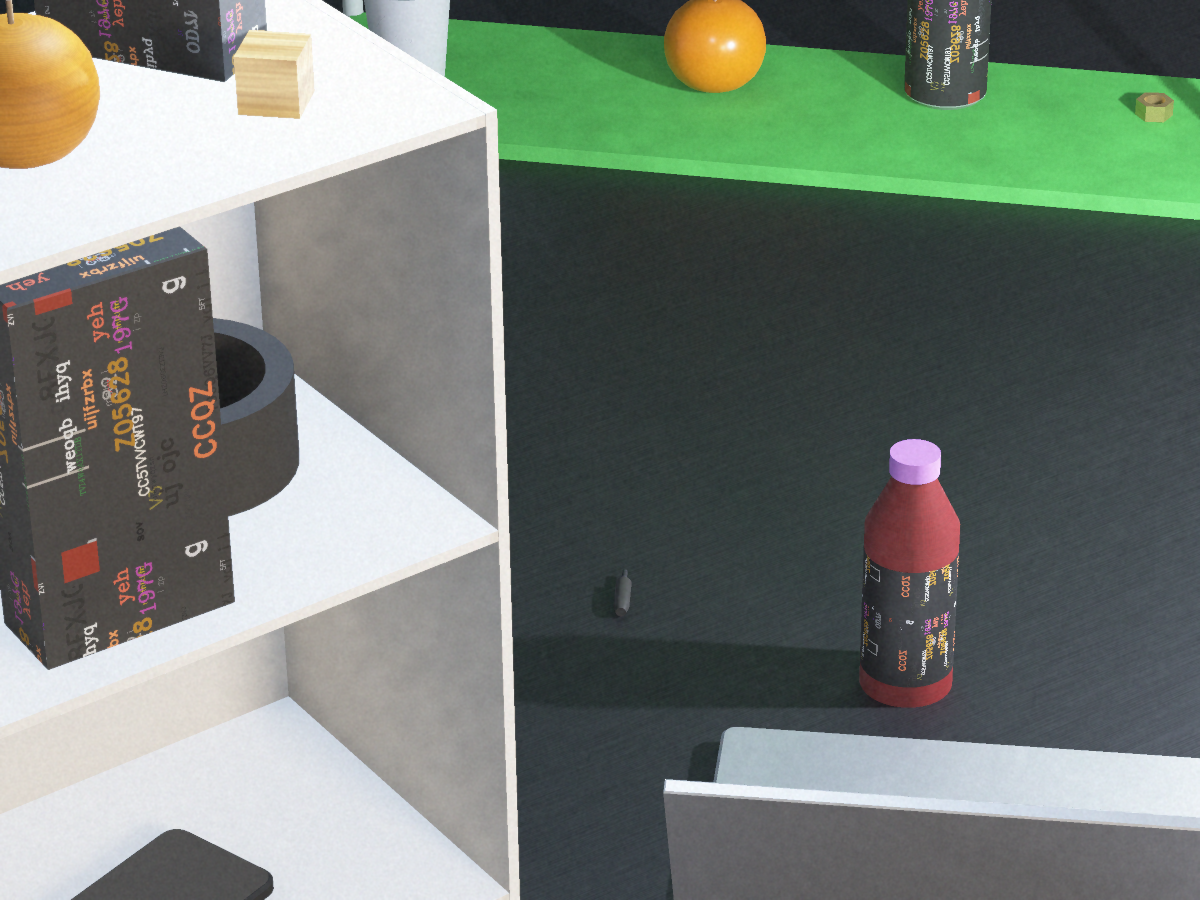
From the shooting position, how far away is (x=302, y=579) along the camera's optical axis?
1524 mm

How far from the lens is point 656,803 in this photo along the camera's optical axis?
2063 millimetres

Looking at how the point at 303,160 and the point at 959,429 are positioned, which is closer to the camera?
the point at 303,160

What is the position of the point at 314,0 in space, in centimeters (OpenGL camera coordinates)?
(-12.5, 19.7, -154.5)

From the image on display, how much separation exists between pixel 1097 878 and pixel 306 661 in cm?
41.3

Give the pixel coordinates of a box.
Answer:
(111, 449)

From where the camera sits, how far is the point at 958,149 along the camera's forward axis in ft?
9.02

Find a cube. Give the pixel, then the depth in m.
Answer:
(274, 74), 1.437 m

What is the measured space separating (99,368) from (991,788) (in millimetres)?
803

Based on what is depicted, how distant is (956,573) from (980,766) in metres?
0.12

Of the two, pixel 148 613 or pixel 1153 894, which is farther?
pixel 1153 894

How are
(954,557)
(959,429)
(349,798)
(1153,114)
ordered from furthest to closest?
1. (1153,114)
2. (959,429)
3. (954,557)
4. (349,798)

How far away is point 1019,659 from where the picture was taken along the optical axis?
2184 mm

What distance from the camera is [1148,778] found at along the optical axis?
205.9cm

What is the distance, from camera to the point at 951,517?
82.42 inches

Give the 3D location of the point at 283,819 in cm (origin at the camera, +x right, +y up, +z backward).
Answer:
(-15.4, -18.0, -171.3)

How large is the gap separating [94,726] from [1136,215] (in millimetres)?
1197

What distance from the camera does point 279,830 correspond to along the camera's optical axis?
170.5 cm

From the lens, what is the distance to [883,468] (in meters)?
2.38
